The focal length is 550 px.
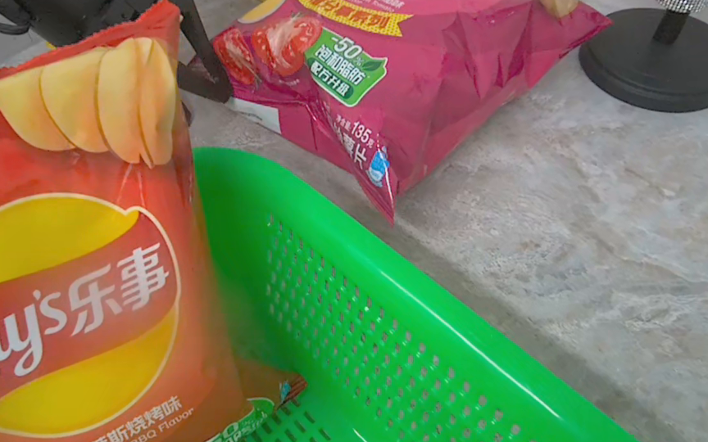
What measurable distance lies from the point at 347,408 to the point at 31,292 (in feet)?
0.530

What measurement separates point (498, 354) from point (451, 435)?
46 millimetres

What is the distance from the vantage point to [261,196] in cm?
25.8

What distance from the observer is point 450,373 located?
217mm

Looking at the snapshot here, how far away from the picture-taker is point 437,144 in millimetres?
338

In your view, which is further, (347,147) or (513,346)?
(347,147)

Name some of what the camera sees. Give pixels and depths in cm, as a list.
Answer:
- red-orange potato chips bag (35, 304): 18.0 cm
- green basket (410, 355): 22.9 cm
- round black stand (661, 65): 43.1 cm

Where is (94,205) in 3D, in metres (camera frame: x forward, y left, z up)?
(0.184, 0.090, 0.005)

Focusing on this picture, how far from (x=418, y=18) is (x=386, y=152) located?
0.314 feet

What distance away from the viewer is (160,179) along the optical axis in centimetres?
19.6

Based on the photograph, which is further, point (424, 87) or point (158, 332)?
point (424, 87)

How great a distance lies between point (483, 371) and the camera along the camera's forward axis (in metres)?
0.205

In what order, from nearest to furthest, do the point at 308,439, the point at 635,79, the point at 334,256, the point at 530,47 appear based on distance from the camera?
the point at 334,256, the point at 308,439, the point at 530,47, the point at 635,79

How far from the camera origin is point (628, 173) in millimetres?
393

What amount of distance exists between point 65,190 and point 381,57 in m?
0.201

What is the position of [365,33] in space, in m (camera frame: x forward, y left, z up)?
(0.336, -0.006, 0.108)

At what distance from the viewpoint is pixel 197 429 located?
21.6 cm

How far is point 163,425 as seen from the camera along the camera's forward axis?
0.676ft
